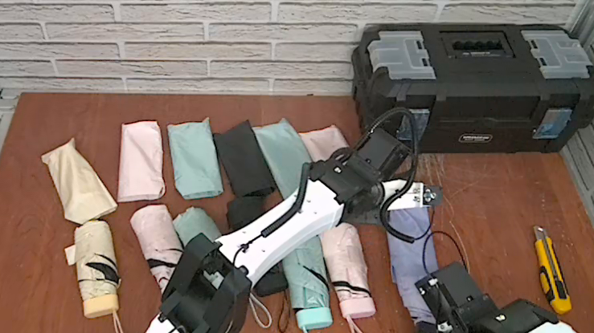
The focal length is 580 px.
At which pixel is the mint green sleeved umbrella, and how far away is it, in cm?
(193, 154), 111.7 cm
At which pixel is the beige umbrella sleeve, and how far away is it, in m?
(82, 194), 1.040 m
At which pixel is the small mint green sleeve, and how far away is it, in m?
(288, 156), 1.121 m
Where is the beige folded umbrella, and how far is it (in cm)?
(92, 254), 94.7 cm
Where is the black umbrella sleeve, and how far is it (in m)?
(244, 166), 1.098 m
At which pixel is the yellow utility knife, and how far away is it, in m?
(550, 274), 0.956 m
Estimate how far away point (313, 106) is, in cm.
123.1
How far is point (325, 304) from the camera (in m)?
0.914
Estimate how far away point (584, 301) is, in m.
0.946
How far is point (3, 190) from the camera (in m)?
1.081
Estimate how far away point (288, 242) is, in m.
0.716
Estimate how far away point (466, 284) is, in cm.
69.8
